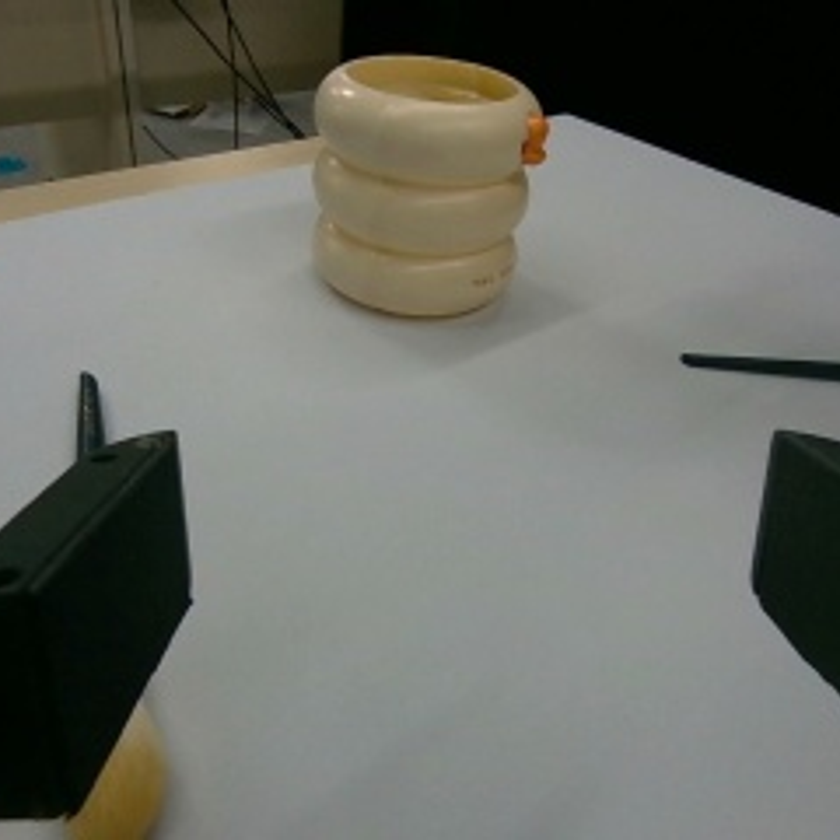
<question>Is the width of the cream ribbed holder @ (432, 124) under 50 millimetres?</question>
<answer>No</answer>
<question>Toward the small orange nub @ (533, 148), how far does the cream ribbed holder @ (432, 124) need to go in each camera direction: left/right, up/down, forward/back?</question>
<answer>Right 44 millimetres, down 1 millimetre, forward 24 millimetres</answer>
